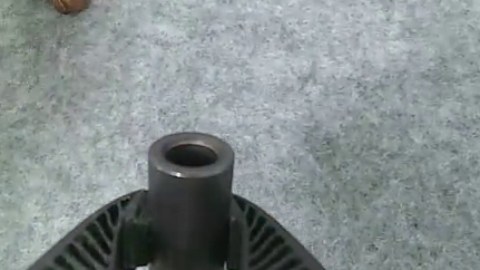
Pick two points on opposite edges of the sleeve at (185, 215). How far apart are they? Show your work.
True size ≈ 1.8 cm
Opposite edges: (148, 214), (228, 218)
Size in the image = √((228 - 148)² + (218 - 214)²) = 80 px
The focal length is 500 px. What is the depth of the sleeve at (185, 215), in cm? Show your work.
Distance from the camera = focal length × true size / size in the image = 500 × 1.8 / 80 = 11.2 cm
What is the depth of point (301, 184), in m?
0.224
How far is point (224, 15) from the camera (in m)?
0.262
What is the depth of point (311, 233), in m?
0.216
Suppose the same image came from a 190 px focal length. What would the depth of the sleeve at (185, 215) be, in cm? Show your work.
Distance from the camera = focal length × true size / size in the image = 190 × 1.8 / 80 = 4.3 cm
